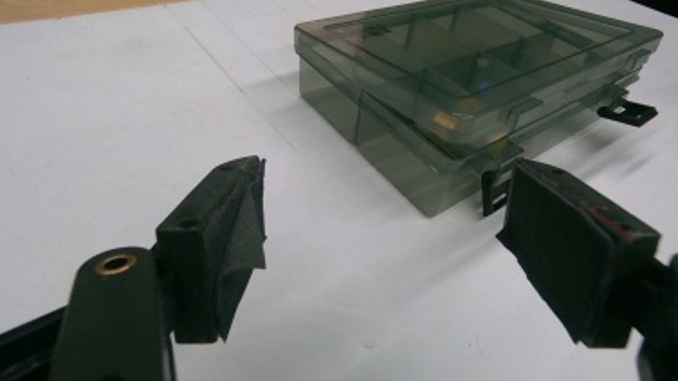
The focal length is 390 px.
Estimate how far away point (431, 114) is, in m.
0.172
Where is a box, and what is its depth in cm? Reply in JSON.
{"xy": [431, 114], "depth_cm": 17.2}
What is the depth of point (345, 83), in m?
0.213
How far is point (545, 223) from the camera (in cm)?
7.5
